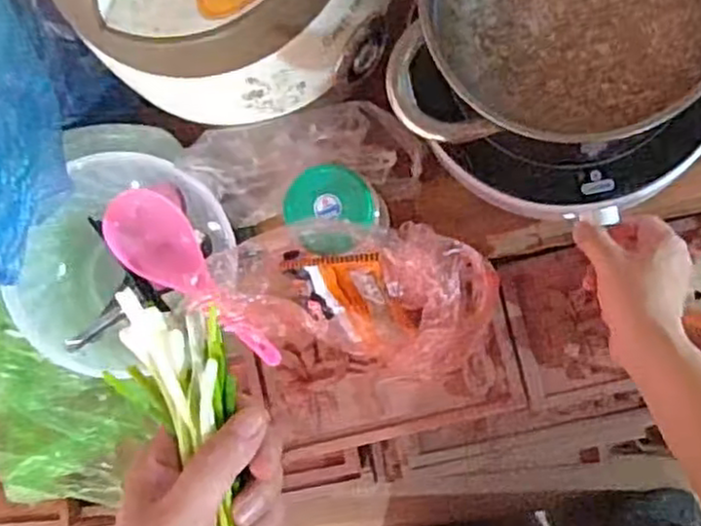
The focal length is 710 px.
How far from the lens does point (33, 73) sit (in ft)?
1.923

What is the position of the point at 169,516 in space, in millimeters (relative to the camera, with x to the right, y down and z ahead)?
(-81, 116, 321)

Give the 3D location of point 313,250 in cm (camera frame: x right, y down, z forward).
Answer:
(-2.8, -0.7, 57.0)

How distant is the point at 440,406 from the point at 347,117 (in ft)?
0.893

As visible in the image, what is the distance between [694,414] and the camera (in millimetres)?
415

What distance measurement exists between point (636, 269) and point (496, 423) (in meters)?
0.228

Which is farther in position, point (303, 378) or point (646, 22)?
point (303, 378)

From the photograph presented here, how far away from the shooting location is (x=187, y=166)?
597 mm

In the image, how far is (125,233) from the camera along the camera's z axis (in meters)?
0.633

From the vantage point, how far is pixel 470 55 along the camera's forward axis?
52.1 cm

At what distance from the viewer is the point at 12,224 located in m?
0.531

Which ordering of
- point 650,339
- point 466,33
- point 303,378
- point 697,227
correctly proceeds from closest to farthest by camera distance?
point 650,339 → point 466,33 → point 697,227 → point 303,378

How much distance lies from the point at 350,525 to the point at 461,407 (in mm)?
785

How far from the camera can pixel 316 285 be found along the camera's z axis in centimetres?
56.4

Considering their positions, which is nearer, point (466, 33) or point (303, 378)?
point (466, 33)

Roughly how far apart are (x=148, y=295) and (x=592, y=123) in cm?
38.9

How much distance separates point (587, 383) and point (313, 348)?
10.03 inches

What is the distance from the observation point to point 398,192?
25.81 inches

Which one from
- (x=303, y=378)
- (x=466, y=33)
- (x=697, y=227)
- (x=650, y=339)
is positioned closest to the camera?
(x=650, y=339)

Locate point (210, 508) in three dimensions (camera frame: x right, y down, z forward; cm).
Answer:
(-6.4, 11.5, 32.8)

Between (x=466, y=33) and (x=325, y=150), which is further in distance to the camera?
(x=325, y=150)

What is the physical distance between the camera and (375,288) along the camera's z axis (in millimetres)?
559

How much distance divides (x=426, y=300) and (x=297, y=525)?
936mm
